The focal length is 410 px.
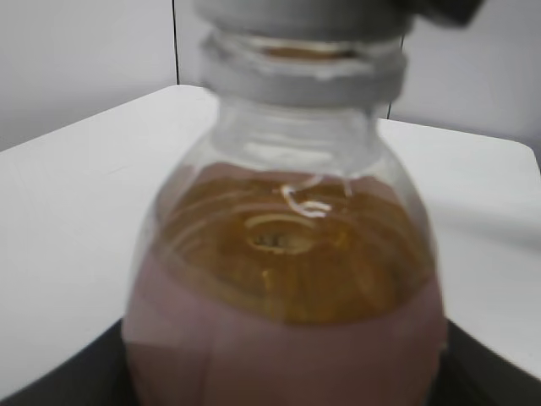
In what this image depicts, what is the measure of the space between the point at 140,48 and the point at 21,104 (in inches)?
8.43

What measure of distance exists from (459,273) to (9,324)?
325 millimetres

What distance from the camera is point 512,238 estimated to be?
381 mm

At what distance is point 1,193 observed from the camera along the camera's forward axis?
1.328ft

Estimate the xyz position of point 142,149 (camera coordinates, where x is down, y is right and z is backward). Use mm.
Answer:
(-49, -157, -512)

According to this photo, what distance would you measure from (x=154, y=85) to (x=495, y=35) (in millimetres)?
537

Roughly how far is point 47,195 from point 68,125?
191 millimetres

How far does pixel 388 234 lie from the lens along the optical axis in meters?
0.375

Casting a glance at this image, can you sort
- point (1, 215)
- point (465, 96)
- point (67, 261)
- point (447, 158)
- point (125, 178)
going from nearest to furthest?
point (67, 261), point (1, 215), point (125, 178), point (447, 158), point (465, 96)

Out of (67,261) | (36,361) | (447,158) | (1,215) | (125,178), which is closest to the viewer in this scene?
(36,361)

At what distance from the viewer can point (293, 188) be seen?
44.5cm

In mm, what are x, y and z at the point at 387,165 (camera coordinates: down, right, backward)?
(-29, 140, -499)

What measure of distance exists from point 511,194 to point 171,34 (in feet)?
1.926

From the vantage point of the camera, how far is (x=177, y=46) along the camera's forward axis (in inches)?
29.49

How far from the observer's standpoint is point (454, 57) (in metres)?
0.587

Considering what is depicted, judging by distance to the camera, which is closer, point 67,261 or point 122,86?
point 67,261

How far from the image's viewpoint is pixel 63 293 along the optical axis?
29.3 centimetres

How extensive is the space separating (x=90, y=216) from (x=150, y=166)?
0.110 metres

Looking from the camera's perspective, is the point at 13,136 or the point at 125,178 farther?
the point at 13,136

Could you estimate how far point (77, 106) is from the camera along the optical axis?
24.73 inches

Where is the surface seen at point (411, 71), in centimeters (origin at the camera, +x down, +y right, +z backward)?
(-17.3, 20.7, -61.6)

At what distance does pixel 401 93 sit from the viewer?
634 millimetres
